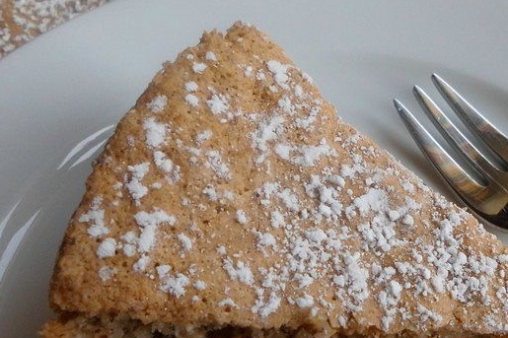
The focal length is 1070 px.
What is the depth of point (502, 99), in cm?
25.6
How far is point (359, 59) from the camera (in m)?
0.259
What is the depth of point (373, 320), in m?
0.203
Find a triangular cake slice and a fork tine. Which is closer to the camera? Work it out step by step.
Triangular cake slice: at (293, 260), depth: about 20.4 cm
Fork tine: at (441, 157), depth: about 24.4 cm
Compare the depths: 20.4 < 24.4
Answer: triangular cake slice
